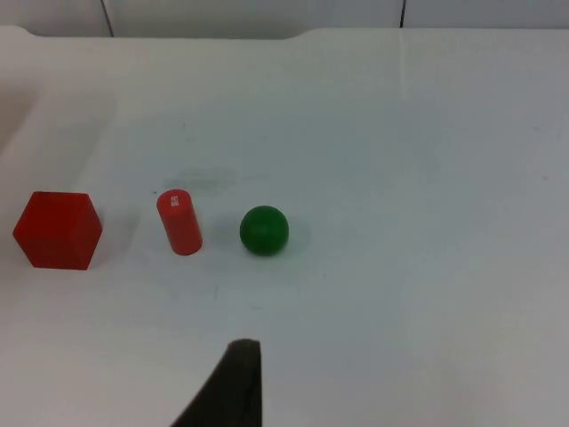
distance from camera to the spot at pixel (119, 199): 21.0 inches
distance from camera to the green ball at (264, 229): 18.1 inches
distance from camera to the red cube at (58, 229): 17.7 inches
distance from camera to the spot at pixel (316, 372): 16.1 inches
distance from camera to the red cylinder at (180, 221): 17.8 inches
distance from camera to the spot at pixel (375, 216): 20.0 inches
